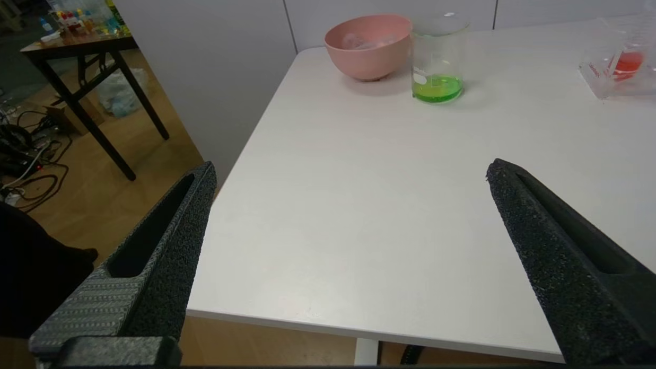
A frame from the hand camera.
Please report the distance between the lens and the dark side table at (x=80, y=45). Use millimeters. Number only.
1183
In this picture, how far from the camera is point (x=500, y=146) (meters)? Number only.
0.425
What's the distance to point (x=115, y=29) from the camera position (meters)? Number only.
1.158
